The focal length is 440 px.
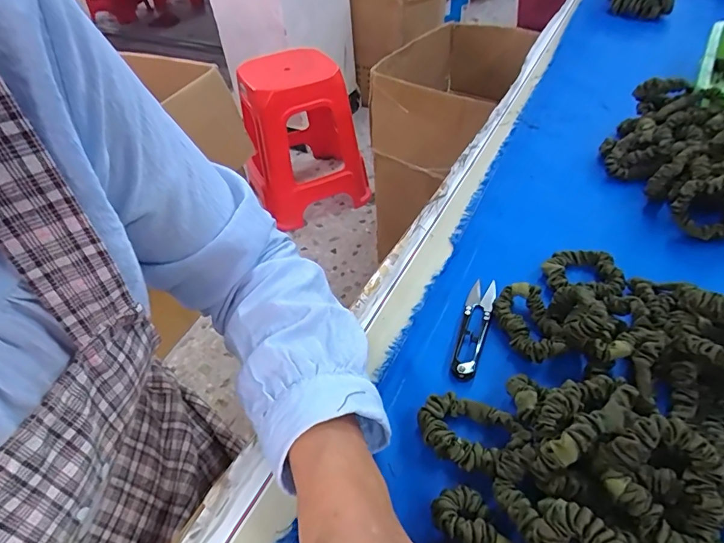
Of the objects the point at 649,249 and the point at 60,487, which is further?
the point at 649,249

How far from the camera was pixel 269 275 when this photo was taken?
319mm

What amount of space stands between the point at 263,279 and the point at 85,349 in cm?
12.1

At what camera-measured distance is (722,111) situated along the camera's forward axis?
0.474 meters

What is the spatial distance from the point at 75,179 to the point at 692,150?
20.41 inches

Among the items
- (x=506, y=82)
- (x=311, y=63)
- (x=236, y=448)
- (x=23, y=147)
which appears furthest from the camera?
(x=311, y=63)

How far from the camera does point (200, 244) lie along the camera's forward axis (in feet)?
0.952

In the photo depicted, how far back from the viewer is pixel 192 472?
0.356 metres

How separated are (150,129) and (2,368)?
0.138m

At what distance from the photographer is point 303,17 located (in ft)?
5.297

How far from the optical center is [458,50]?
4.062 feet

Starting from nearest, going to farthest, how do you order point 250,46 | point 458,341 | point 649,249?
point 458,341
point 649,249
point 250,46

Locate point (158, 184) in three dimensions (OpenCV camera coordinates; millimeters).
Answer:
(-114, -49, 248)

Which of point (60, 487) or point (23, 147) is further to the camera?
point (60, 487)

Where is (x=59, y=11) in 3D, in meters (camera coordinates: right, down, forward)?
(-0.129, -0.111, 0.189)

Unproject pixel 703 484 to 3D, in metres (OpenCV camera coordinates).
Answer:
(0.177, 0.111, 0.229)

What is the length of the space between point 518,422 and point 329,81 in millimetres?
1305

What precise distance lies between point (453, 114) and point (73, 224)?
80.9 cm

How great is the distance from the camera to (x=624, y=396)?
0.276 m

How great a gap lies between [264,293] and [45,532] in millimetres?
170

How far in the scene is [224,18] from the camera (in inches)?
63.92

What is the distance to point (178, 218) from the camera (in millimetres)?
268
